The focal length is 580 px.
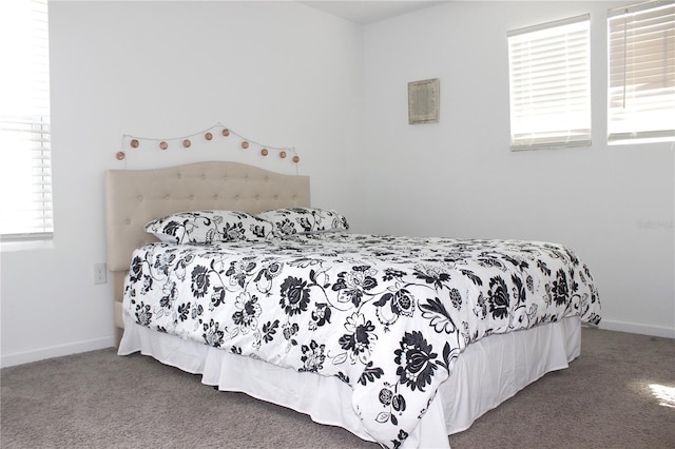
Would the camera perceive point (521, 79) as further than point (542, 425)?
Yes

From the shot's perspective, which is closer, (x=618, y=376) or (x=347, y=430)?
(x=347, y=430)

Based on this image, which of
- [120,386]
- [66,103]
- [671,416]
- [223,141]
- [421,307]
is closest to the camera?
[421,307]

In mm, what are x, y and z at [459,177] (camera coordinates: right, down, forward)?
(913, -352, 4332)

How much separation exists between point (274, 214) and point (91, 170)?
109 cm

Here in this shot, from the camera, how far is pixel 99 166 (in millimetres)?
3283

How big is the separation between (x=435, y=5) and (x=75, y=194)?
291cm

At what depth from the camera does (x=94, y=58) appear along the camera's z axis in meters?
3.25

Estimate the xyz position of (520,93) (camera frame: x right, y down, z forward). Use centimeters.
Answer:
(127, -91, 402)

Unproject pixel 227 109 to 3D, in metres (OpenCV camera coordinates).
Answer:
(-0.75, -0.78, 3.91)

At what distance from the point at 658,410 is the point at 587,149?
190 centimetres

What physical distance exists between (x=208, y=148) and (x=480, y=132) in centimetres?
194

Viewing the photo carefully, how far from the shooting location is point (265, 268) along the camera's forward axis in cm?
238

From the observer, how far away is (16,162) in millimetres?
3045

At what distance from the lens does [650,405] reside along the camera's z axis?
235cm

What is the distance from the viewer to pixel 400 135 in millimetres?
4676

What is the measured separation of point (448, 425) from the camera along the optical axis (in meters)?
2.04

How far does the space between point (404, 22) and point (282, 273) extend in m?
3.01

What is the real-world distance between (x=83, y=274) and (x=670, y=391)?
9.84 feet

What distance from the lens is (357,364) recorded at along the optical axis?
6.22 ft

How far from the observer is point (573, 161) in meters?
3.78

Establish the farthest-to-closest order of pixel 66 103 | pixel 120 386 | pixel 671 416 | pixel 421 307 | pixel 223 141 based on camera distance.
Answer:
pixel 223 141, pixel 66 103, pixel 120 386, pixel 671 416, pixel 421 307

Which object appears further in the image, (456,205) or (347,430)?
(456,205)
